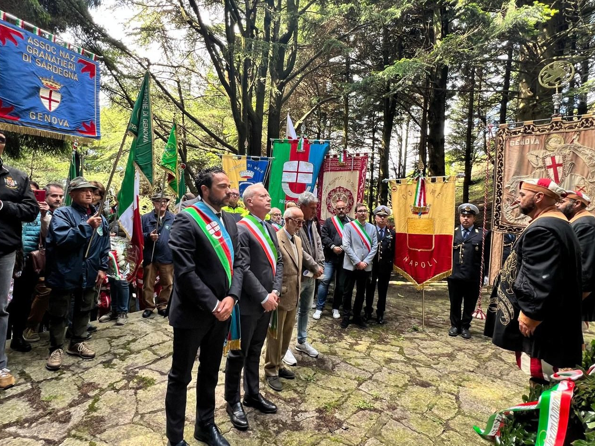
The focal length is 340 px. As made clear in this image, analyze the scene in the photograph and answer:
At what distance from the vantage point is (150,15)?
29.9ft

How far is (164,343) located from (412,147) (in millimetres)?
18968

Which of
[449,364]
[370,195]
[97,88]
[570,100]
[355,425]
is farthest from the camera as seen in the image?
[370,195]

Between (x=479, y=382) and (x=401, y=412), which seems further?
(x=479, y=382)

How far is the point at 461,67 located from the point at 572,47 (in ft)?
7.41

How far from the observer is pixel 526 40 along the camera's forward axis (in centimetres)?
701

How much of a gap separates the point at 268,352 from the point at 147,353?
5.21ft

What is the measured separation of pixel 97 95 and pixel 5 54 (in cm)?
83

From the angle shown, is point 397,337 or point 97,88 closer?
point 97,88

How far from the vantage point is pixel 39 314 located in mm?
4072

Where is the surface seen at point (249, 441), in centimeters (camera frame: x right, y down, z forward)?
(-38, 169, 259)

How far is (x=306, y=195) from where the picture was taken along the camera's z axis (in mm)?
4255

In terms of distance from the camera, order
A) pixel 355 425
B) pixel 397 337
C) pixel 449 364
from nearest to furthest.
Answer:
pixel 355 425
pixel 449 364
pixel 397 337

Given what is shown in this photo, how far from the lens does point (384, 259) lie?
6012mm

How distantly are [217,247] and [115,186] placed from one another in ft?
45.2

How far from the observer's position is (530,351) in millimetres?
2739

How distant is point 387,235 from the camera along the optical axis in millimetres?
6074

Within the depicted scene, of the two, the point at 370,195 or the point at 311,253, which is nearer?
the point at 311,253

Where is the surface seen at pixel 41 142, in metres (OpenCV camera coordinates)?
(-5.67, -1.77, 7.18)

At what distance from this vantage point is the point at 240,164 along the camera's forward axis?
7.04 meters

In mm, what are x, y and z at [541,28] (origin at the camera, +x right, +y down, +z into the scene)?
(5317, -4244, 7571)

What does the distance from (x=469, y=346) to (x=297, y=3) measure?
30.8 ft

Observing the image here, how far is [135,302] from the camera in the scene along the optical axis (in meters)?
6.04
